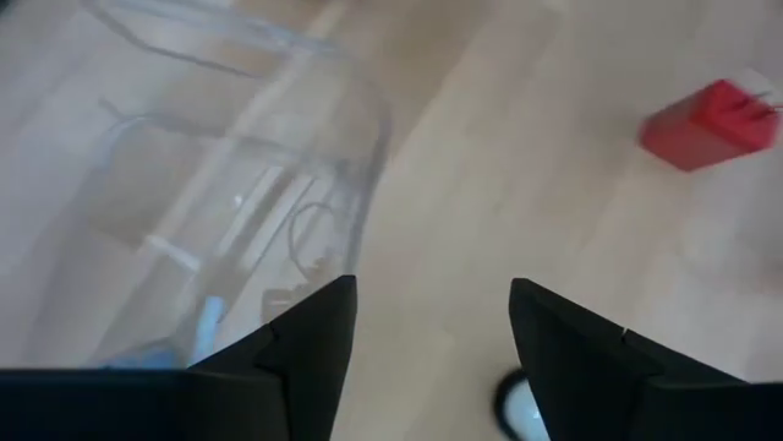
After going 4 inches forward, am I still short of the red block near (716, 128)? yes
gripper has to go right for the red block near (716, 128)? yes
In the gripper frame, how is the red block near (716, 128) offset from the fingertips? 7.1 inches right, 1.2 inches up and 5.7 inches forward
